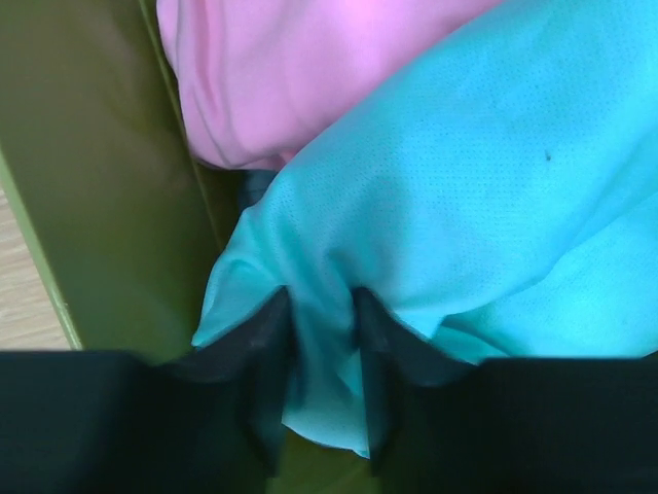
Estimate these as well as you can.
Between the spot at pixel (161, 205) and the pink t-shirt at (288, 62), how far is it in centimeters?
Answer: 8.2cm
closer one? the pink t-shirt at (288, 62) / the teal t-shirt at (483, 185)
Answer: the teal t-shirt
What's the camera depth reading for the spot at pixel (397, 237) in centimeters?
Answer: 12.2cm
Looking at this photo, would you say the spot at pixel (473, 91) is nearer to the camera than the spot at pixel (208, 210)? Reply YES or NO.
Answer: YES
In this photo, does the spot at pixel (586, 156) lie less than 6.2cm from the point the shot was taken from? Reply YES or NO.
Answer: NO
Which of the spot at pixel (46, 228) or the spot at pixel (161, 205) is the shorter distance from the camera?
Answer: the spot at pixel (46, 228)
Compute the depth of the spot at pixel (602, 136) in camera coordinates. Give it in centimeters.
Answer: 10.9cm
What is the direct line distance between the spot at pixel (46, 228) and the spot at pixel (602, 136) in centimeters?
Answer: 16.2cm
